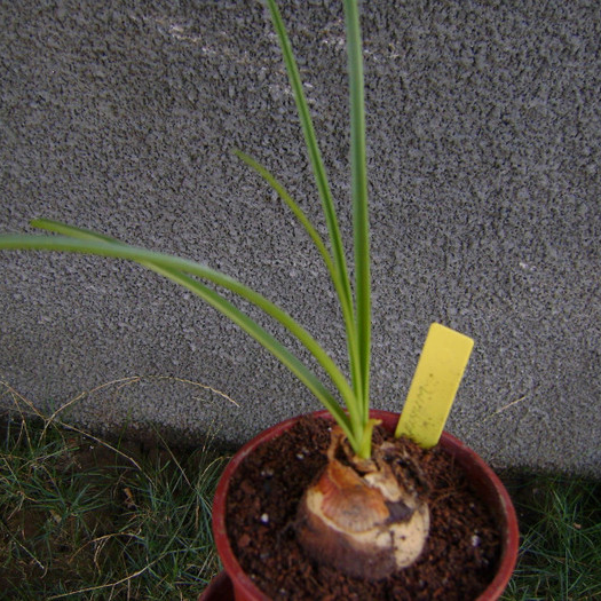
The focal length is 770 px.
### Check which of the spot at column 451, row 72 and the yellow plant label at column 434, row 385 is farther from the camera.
The spot at column 451, row 72 lies farther out.

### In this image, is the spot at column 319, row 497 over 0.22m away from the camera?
yes

